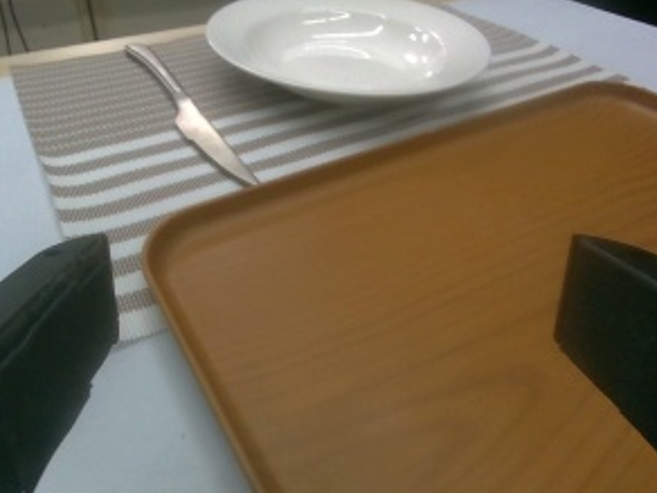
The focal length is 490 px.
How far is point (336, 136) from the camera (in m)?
0.32
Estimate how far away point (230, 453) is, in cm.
16.3
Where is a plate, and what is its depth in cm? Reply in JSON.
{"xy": [349, 39], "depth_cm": 42.3}
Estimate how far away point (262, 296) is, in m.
0.21
